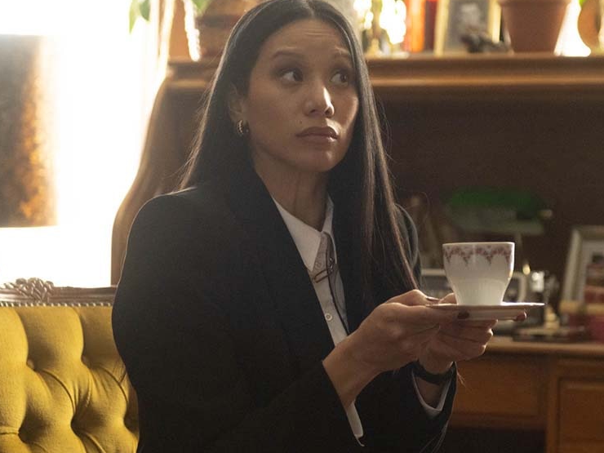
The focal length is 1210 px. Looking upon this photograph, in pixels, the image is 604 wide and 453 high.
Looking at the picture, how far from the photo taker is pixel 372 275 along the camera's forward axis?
1.81 m

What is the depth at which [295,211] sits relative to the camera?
1.77 metres

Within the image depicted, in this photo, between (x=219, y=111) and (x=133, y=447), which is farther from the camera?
(x=133, y=447)

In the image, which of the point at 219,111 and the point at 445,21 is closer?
the point at 219,111

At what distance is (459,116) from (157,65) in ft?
3.11

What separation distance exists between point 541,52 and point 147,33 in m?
1.25

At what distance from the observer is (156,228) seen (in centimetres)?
162

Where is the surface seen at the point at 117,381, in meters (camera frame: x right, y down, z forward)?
(-0.32, 0.27, 2.14)

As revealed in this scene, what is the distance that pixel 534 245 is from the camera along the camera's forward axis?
3006mm

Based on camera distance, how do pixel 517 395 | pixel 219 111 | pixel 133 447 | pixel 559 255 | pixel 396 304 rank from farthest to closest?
1. pixel 559 255
2. pixel 517 395
3. pixel 133 447
4. pixel 219 111
5. pixel 396 304

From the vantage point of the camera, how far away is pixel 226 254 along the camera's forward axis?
163 centimetres

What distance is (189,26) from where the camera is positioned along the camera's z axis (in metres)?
2.97

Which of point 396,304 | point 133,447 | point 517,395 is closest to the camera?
point 396,304

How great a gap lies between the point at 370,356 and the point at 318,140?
365 mm

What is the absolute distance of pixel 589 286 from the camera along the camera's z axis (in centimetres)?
264

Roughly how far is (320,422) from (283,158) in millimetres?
406

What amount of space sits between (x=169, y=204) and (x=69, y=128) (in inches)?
36.1

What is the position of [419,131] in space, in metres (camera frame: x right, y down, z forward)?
(0.30, -0.25, 3.12)

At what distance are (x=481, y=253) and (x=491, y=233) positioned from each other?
4.92 feet

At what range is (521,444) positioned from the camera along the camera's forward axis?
10.3 ft

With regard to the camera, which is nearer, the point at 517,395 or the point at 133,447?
the point at 133,447

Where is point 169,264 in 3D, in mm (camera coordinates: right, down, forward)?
(-171, 50, 1577)

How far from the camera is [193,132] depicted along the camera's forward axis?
9.69 feet
